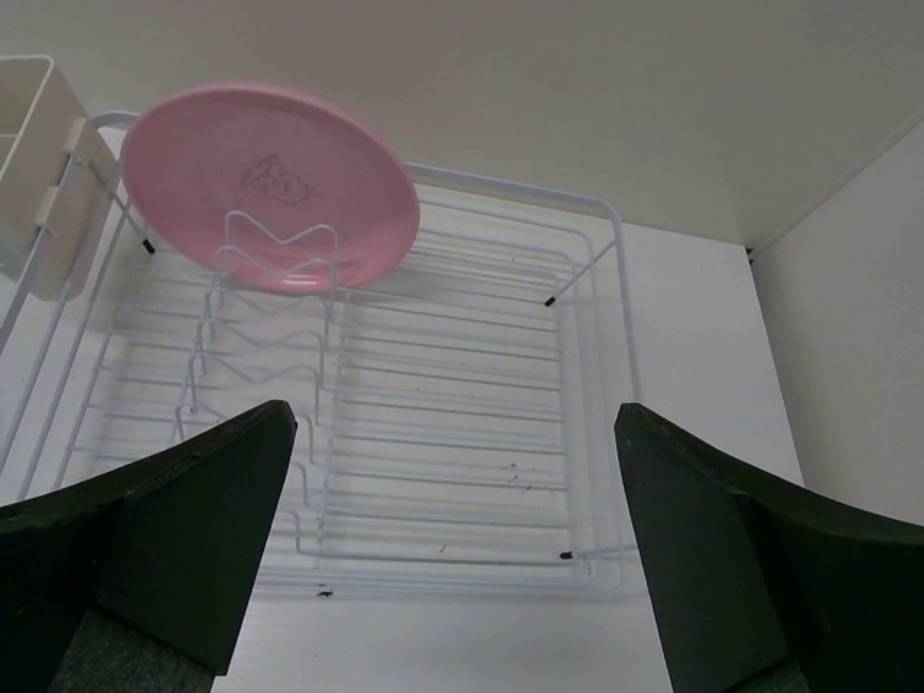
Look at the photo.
does the gripper need to shift left to line up with the pink plate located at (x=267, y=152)
=> yes
how far ahead along the gripper direction is the pink plate
[mm]
=> 243
Figure out the distance from the fingertips to the dish rack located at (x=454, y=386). [mm]
=> 342
